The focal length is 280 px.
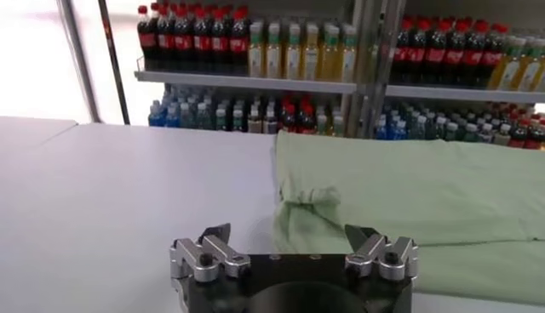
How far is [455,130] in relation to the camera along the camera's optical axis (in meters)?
1.168

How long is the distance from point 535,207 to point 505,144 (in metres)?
1.097

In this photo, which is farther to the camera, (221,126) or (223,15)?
(221,126)

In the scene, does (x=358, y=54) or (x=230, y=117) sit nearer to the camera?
(x=358, y=54)

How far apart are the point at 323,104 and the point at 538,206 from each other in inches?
41.43

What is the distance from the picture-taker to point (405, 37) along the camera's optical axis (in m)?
1.035

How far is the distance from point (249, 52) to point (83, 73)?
130.0cm

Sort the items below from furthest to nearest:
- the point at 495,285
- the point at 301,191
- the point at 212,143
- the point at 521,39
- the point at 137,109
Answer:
the point at 137,109, the point at 521,39, the point at 212,143, the point at 301,191, the point at 495,285

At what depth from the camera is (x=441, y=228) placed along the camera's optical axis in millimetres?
286

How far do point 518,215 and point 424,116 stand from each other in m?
1.039

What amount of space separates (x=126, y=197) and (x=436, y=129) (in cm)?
123.2

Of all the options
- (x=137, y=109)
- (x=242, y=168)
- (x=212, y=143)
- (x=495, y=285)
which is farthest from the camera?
(x=137, y=109)

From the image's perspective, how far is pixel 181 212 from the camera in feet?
0.957

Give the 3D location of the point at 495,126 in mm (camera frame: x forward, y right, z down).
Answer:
(1201, 961, -150)

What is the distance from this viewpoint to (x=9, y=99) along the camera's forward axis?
1.892 metres

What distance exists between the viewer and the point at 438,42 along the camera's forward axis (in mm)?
1038

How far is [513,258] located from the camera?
0.254m

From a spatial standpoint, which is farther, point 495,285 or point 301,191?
point 301,191

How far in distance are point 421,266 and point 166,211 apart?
247mm

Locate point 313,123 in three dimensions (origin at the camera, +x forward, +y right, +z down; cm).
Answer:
(119.2, 17.4, -15.8)

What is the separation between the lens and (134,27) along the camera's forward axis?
1.528 m

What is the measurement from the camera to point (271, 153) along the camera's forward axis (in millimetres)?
408

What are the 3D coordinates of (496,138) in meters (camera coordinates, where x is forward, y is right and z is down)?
(1.165, 0.939, -0.096)
